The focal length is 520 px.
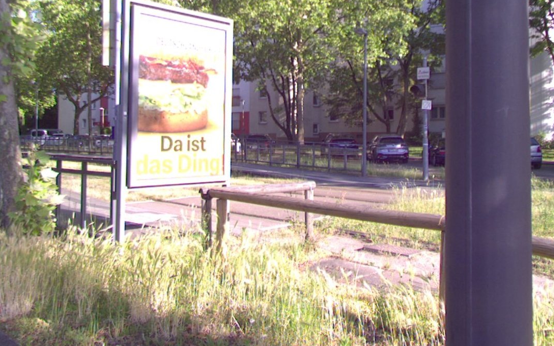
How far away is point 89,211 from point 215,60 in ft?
14.7

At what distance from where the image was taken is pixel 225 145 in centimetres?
623

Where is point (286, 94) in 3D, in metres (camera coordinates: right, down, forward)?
(0.95, -7.62, 50.69)

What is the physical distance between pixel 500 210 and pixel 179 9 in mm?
6325

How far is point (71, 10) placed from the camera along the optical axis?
28.5 meters

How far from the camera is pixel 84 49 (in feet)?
116

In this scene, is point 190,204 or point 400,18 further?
point 400,18

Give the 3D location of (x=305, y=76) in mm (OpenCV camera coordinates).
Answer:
(2053, -6707, 36530)

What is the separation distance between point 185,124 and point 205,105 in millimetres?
384

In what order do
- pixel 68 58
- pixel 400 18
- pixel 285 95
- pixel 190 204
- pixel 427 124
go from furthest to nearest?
pixel 285 95
pixel 427 124
pixel 68 58
pixel 400 18
pixel 190 204

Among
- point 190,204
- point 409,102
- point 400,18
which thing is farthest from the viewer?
point 409,102

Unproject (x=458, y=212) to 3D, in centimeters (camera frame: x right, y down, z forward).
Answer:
(305, 63, 862)

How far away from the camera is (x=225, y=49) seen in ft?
20.2

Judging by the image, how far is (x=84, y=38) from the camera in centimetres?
3667

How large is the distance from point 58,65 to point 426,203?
34240mm

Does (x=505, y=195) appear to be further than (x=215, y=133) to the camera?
Yes

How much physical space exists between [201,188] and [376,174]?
12.4m

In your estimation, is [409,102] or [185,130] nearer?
[185,130]

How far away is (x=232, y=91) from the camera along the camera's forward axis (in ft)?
20.7

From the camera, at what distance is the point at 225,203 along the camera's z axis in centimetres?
1038

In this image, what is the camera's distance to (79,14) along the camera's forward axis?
2781 centimetres

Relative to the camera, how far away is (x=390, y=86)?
44237 mm

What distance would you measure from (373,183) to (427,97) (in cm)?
3366
